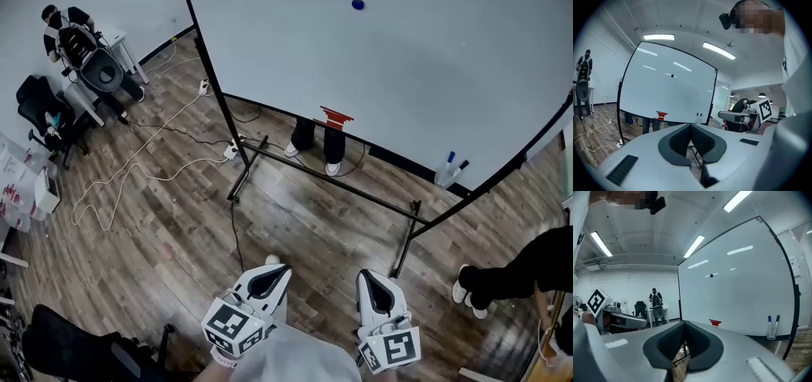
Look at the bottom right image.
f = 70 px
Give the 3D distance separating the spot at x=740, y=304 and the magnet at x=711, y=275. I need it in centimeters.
Roughly 34.8 cm.

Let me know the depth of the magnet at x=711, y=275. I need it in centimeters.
Roughly 62.5 cm from the viewpoint.

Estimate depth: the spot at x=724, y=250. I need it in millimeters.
Roughly 531 mm.

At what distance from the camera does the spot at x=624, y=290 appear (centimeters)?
The camera is 210.3 cm from the spot at x=624, y=290.

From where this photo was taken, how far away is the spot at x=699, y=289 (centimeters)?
Looks like 72.8 cm.

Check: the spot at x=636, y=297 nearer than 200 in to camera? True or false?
True.

